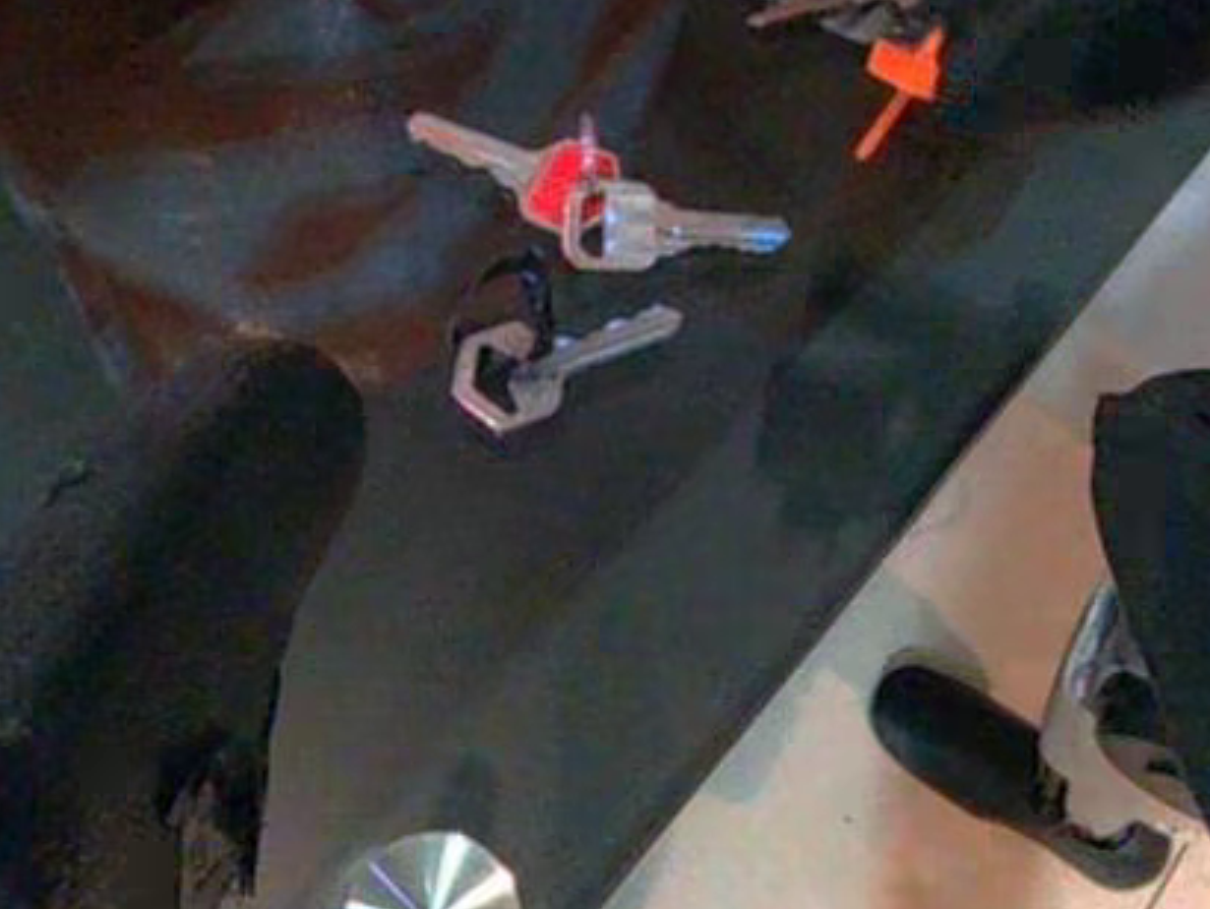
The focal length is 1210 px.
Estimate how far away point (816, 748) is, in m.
0.752
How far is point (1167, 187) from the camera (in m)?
0.264
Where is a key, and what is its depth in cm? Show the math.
Pixel: (621, 231)
Opposite edges: (565, 225), (786, 225)
Size in the image = 786 - 565 = 221 px
Physical size: about 4.6 cm
Depth = focal length * physical size / size in the image = 1210 * 4.6 / 221 = 25.2 cm
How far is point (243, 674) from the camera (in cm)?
7.9
